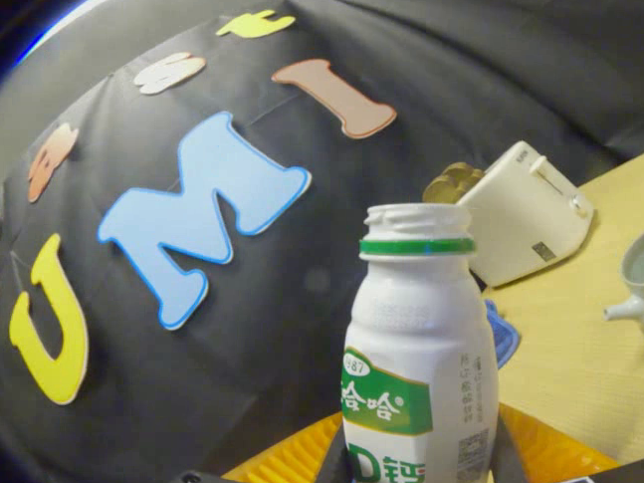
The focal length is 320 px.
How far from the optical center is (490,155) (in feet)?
2.11

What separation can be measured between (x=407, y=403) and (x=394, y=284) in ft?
0.13

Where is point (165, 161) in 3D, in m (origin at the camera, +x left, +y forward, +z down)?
(0.336, 0.593, -0.187)

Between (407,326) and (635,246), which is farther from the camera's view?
(635,246)

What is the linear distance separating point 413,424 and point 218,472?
599mm

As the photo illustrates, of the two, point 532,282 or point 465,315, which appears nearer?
point 465,315

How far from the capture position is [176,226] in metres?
0.54

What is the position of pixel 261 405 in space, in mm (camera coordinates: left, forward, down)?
(122, 472, 301)

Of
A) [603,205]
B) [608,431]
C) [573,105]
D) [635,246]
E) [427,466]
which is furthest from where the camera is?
[573,105]

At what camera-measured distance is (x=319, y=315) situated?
51.6 centimetres

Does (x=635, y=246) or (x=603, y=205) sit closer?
(x=635, y=246)

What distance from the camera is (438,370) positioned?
0.257ft

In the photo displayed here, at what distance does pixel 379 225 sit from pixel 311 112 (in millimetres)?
626

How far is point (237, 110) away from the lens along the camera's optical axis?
0.64 meters

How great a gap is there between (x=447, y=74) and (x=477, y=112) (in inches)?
5.60

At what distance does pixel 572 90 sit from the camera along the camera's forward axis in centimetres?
47.2

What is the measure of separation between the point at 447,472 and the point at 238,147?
2.073ft

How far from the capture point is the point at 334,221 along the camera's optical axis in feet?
1.85

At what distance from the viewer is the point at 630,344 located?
14.4 centimetres

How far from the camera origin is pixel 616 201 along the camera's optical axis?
0.34 metres

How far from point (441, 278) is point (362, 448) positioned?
73 millimetres

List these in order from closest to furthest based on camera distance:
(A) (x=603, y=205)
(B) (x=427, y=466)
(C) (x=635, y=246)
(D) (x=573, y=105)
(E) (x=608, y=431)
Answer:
(B) (x=427, y=466)
(E) (x=608, y=431)
(C) (x=635, y=246)
(A) (x=603, y=205)
(D) (x=573, y=105)

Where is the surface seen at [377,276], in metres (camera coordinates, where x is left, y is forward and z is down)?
(-0.017, 0.096, 0.012)
